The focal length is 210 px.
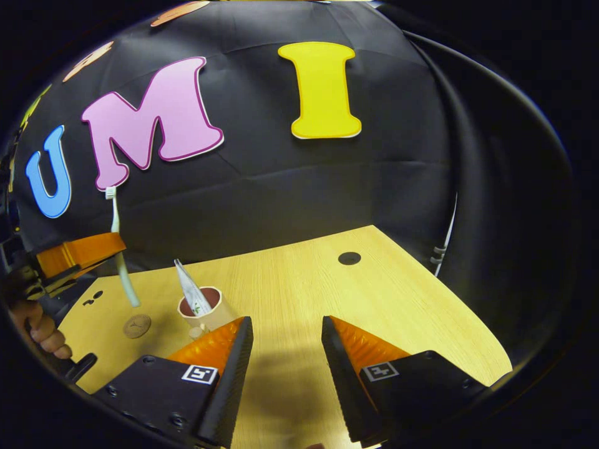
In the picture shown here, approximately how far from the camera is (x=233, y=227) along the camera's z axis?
0.515 m

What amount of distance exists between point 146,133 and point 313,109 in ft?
1.239

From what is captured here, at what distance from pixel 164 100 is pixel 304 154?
1.188 feet

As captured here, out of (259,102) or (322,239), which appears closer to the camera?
(259,102)

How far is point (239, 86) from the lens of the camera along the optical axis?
32.1 cm

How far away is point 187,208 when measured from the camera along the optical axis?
44.6 centimetres

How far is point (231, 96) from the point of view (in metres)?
0.329

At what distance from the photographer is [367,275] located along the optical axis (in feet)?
1.313

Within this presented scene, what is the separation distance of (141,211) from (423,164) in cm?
77.8

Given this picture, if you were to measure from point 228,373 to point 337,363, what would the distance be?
0.186 ft

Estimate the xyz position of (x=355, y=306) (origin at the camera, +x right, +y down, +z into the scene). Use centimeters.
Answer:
(10.3, 16.5, 32.5)

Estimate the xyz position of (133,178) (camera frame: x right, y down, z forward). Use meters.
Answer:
(-0.395, -0.131, 0.349)

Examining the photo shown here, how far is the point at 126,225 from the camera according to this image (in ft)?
1.363

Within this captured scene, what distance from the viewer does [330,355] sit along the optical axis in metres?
0.100

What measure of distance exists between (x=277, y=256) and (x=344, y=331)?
17.54 inches

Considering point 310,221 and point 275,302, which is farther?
point 310,221

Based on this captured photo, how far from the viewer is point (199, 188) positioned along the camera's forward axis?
42.5 centimetres

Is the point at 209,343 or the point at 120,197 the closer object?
the point at 209,343

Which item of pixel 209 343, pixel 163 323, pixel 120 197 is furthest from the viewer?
pixel 120 197

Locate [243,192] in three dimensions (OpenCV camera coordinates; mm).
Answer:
(-133, -88, 460)

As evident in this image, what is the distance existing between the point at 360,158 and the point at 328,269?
31.5 cm

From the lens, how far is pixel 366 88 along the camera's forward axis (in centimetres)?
35.3

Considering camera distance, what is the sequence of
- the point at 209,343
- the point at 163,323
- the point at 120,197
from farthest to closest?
the point at 120,197
the point at 163,323
the point at 209,343
